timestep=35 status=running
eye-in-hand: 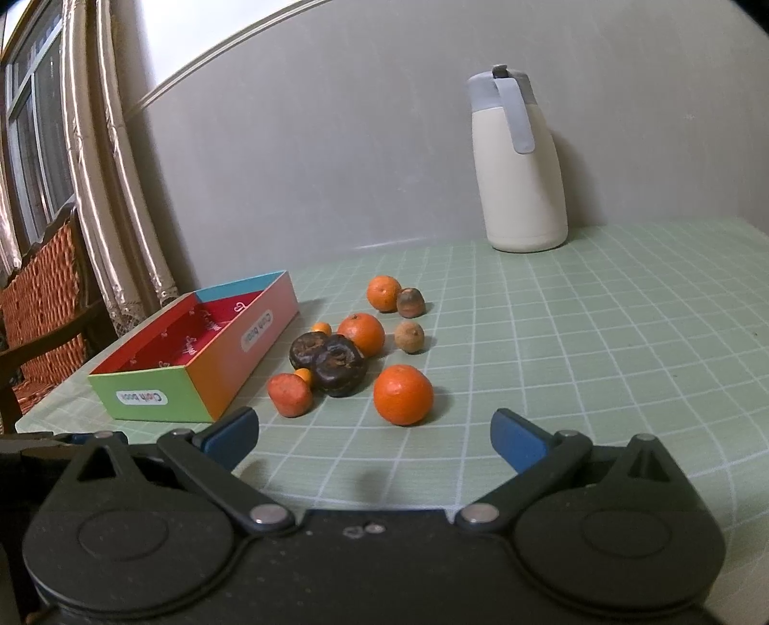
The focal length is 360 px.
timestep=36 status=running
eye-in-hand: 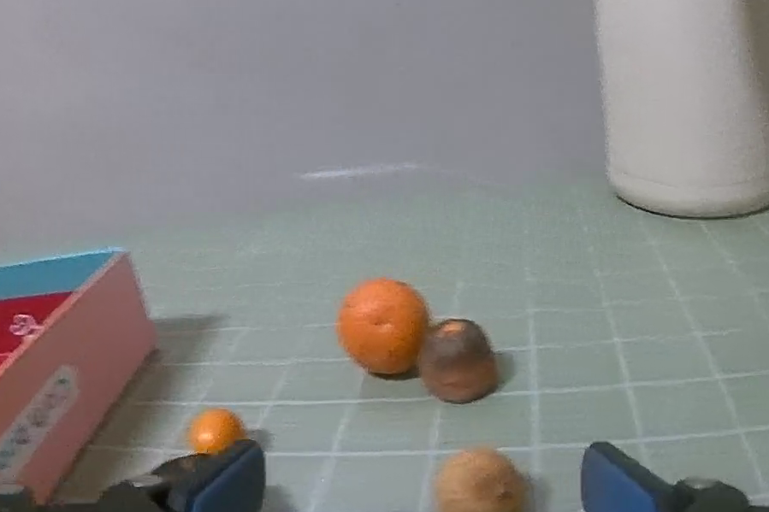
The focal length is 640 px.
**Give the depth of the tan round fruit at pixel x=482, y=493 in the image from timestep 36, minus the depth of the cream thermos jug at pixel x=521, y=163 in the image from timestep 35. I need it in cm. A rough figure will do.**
-24 cm.

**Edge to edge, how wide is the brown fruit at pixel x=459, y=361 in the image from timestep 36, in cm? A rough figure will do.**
3 cm.

